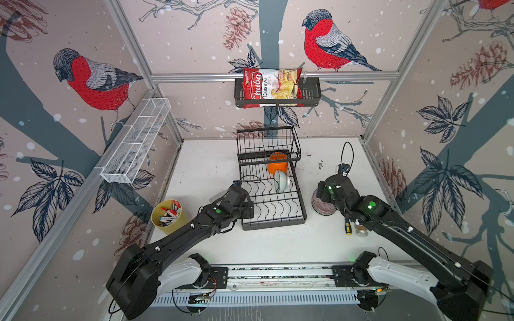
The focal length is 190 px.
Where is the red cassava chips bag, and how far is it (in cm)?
(257, 83), 88.7 cm
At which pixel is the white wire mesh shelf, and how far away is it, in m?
(146, 122), 0.874 m
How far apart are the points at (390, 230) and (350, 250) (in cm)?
40.0
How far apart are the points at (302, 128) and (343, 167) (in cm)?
60.1
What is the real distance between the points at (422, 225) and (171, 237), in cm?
98.0
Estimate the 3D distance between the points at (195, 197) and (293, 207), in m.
0.492
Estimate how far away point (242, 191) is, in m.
0.667
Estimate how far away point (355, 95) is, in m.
1.062
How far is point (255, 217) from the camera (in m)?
0.894
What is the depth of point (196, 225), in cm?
53.4
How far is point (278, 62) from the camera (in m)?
0.930
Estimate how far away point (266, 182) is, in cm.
100.3
